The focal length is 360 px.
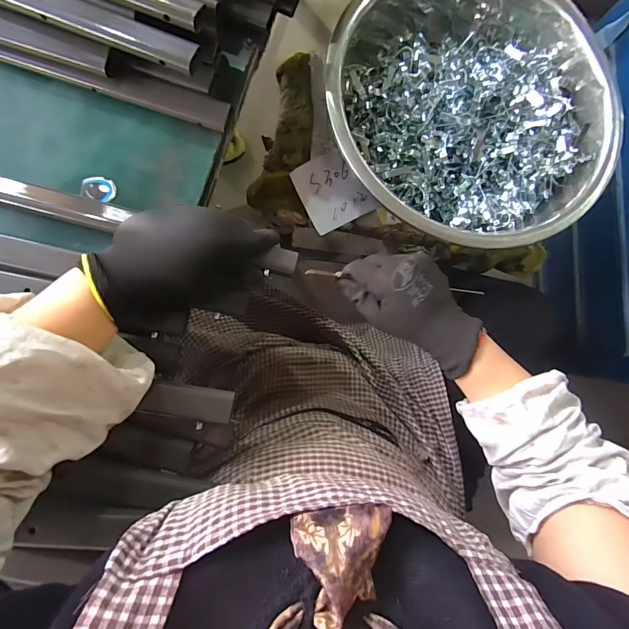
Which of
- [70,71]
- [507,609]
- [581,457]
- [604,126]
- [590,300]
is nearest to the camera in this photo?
[507,609]

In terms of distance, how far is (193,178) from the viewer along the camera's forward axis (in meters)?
0.368

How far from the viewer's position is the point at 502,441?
0.329 meters

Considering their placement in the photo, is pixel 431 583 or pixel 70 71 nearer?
pixel 431 583

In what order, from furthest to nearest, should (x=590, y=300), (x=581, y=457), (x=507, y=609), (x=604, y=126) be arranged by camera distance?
1. (x=590, y=300)
2. (x=604, y=126)
3. (x=581, y=457)
4. (x=507, y=609)

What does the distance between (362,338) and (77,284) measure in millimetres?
363

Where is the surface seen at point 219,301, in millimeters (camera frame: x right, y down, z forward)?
(-88, -14, 343)

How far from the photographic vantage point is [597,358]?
0.803m

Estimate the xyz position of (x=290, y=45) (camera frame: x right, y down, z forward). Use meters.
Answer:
(-0.074, -0.894, 1.139)

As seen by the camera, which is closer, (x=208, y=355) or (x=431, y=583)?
(x=431, y=583)

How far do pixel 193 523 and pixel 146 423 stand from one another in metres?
0.136

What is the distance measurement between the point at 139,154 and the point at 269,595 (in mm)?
385

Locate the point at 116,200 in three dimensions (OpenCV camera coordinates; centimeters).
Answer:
(-19.5, -11.5, 36.3)

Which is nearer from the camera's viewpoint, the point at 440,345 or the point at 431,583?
the point at 431,583

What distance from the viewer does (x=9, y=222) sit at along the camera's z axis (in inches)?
13.97

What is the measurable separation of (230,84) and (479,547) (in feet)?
1.485

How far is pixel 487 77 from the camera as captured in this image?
0.427 meters

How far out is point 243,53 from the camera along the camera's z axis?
37.2cm

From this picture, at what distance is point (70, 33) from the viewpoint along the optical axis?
0.326 metres

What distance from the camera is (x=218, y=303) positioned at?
1.127 ft

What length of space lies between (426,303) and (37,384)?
30.9 centimetres

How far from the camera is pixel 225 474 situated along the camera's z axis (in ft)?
1.151

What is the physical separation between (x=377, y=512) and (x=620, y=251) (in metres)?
0.856
